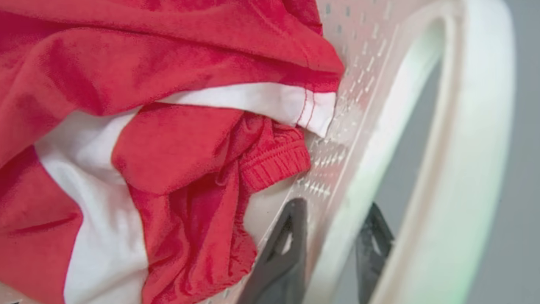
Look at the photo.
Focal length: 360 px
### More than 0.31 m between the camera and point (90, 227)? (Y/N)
N

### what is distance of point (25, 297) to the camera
0.174 m

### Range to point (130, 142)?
0.174 m

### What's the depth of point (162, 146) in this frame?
0.174 m

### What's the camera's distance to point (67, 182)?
0.166 m

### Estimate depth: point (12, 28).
0.171 m

